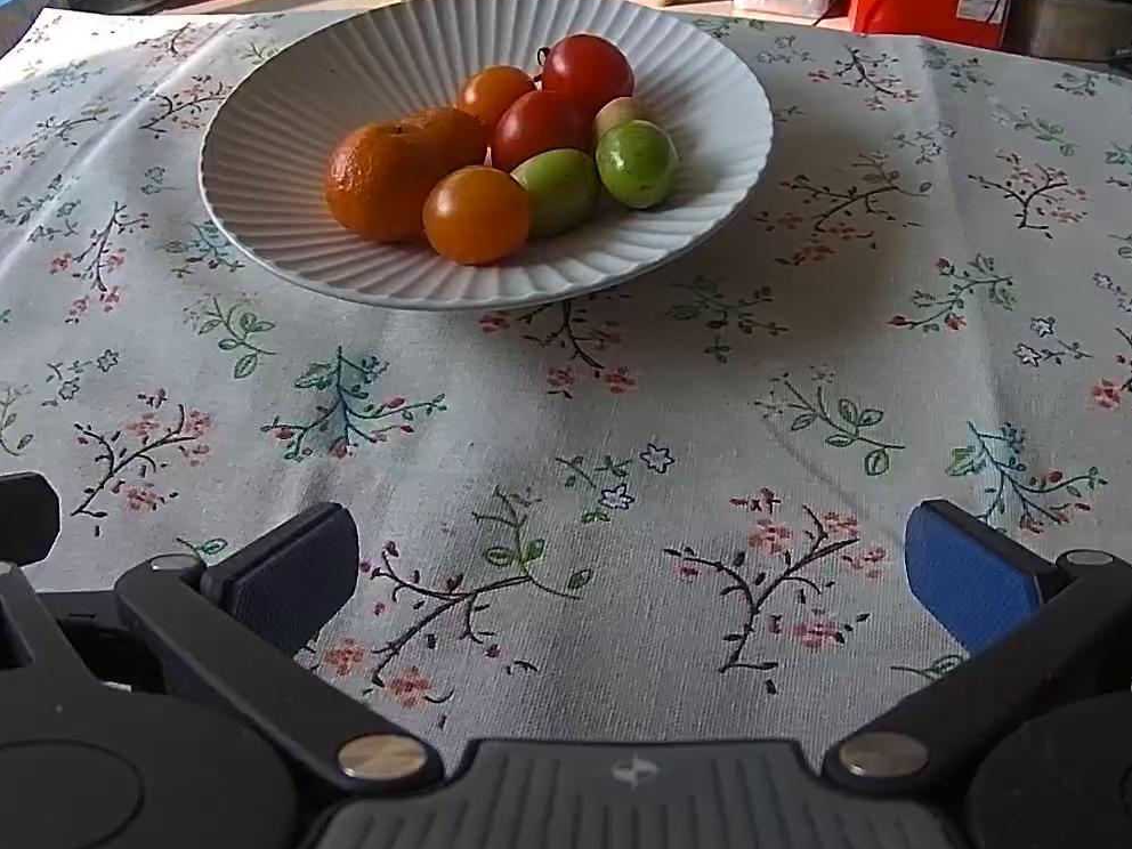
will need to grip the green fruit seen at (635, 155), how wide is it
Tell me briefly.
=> About 0.026 metres across.
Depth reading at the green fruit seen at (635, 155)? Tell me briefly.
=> Approximately 0.272 metres.
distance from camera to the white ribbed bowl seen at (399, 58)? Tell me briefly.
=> Somewhere near 0.352 metres.
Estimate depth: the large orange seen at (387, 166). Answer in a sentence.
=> The large orange seen at (387, 166) sits about 0.259 metres away.
